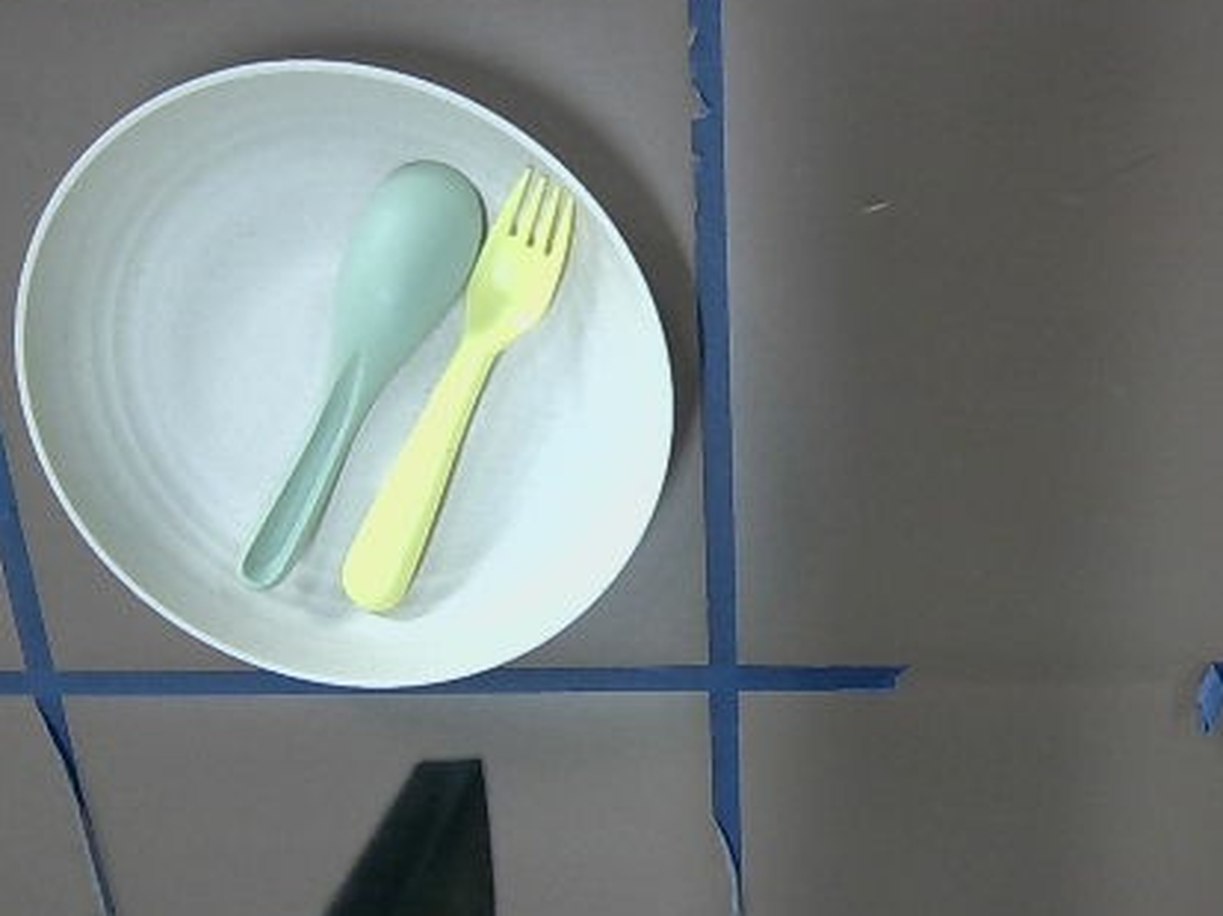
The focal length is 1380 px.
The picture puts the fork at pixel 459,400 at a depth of 431 millimeters.
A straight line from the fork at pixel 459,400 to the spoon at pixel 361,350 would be 33 millimeters long.
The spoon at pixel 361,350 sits 420 millimeters from the camera.
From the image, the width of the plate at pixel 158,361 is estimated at 197 millimeters.
